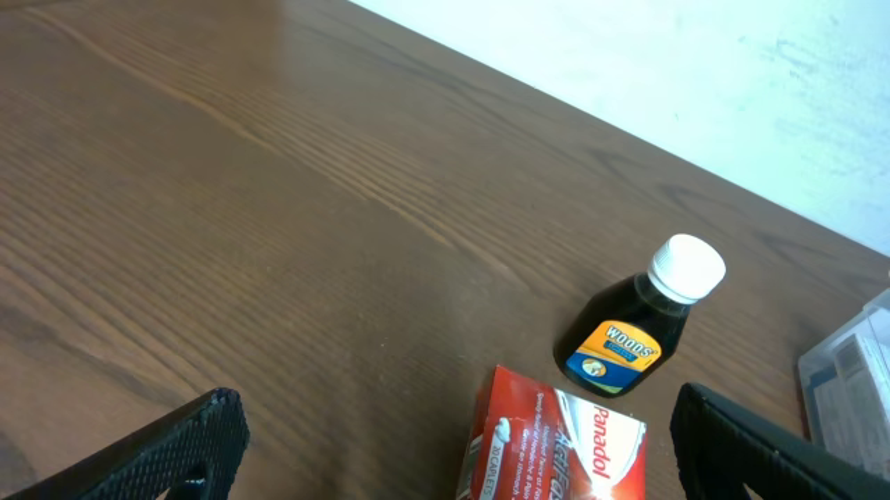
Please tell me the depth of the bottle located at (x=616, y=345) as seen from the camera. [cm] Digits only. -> 25
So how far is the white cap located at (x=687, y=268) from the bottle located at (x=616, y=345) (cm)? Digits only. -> 6
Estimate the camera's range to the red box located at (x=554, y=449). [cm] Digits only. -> 21
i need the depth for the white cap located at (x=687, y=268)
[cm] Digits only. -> 21
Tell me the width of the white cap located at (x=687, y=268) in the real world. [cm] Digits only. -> 3
